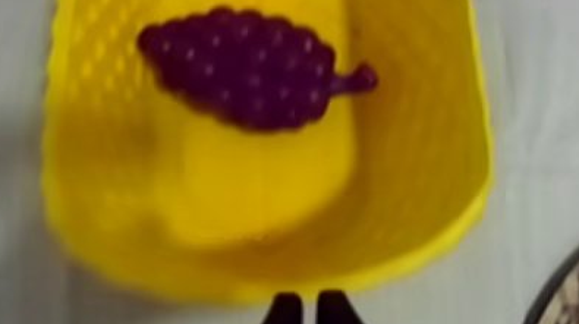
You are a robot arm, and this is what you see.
Query: Compute the depth of the point at (219, 112) in camera coordinates. Roughly is fine.
Result: About 33 cm from the camera.
Query: Compute the depth of the point at (321, 24) in camera coordinates. Roughly is fine.
Result: About 36 cm from the camera.
Query: Compute the depth of the point at (198, 162) in camera coordinates. Roughly is fine.
Result: About 34 cm from the camera.
Query: Compute the depth of the point at (9, 88) in camera coordinates. Roughly is fine.
Result: About 34 cm from the camera.
Query: Compute the depth of the point at (27, 214) in camera coordinates. Roughly is fine.
Result: About 33 cm from the camera.
